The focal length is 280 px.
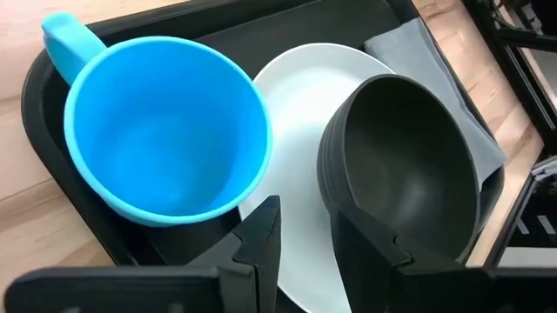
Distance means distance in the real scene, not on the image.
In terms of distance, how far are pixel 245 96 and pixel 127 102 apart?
0.217ft

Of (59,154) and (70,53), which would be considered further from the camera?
(59,154)

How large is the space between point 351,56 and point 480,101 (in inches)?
11.31

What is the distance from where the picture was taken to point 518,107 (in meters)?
0.500

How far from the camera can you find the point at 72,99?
102 millimetres

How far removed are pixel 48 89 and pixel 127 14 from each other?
89 mm

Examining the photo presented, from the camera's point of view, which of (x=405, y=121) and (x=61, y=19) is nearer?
(x=61, y=19)

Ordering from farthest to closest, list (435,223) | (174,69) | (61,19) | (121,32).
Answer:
(435,223) > (121,32) > (174,69) > (61,19)

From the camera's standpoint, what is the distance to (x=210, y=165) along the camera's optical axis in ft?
0.630

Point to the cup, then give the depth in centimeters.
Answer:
[166,130], 19.0 centimeters

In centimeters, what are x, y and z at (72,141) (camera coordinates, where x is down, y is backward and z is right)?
(-0.6, -10.0, -7.5)

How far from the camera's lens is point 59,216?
0.162m

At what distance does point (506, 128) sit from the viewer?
46.2 centimetres

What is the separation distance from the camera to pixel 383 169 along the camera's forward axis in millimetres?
268

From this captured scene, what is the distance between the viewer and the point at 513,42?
48.3 centimetres

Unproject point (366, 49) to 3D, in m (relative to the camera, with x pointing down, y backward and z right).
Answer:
(-0.131, -0.335, 0.103)

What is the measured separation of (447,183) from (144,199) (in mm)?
245

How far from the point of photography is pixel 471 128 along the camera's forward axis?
37.3 centimetres
